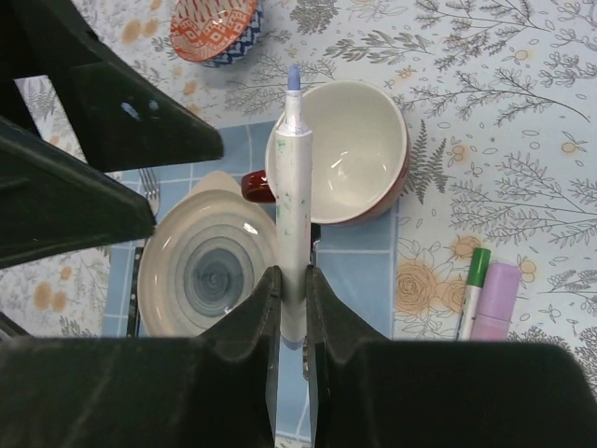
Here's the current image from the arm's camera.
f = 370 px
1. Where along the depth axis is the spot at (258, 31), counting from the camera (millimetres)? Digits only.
386
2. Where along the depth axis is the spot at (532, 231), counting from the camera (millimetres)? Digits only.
277
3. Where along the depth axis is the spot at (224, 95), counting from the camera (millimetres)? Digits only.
435
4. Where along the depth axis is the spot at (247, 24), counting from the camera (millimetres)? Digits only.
365
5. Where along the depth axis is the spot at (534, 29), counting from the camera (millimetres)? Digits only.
302
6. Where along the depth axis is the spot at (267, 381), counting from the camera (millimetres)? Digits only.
82
